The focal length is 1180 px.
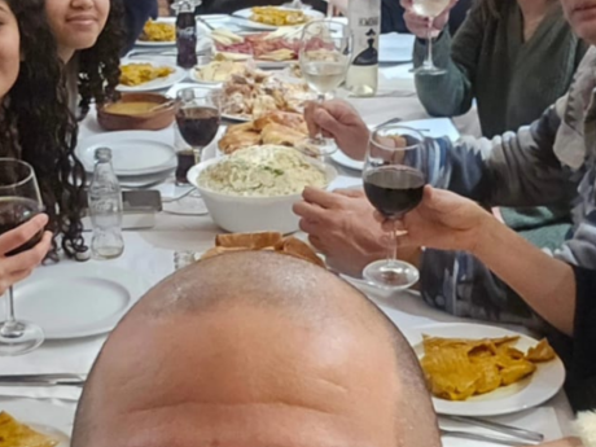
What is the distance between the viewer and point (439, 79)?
2.89 m

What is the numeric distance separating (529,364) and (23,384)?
2.29 feet

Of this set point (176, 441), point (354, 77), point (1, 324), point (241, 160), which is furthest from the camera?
point (354, 77)

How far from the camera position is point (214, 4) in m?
4.42

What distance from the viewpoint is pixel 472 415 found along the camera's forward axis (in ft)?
5.01

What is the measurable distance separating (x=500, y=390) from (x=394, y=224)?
402 mm

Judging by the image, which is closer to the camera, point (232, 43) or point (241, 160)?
point (241, 160)

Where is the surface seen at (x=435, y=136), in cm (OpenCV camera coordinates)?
(31, -20, 268)

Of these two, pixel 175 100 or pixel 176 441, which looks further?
pixel 175 100

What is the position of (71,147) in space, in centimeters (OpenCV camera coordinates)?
(-46, -15, 241)

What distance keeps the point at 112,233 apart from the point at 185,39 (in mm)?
1234

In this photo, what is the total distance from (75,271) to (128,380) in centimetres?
124

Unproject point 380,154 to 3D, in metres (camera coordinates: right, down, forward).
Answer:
(0.13, -0.11, 1.83)

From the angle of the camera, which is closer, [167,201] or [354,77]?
[167,201]

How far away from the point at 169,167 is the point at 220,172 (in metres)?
0.34

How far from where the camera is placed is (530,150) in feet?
8.25

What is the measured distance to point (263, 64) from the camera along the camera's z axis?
10.4 feet

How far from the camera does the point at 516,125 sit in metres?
2.92

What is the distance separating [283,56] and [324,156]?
2.65ft

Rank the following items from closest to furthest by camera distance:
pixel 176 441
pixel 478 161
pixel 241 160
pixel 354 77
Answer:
1. pixel 176 441
2. pixel 241 160
3. pixel 478 161
4. pixel 354 77

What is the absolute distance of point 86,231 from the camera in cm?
222

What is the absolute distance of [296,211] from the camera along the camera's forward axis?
1935mm

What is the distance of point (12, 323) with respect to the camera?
69.6 inches
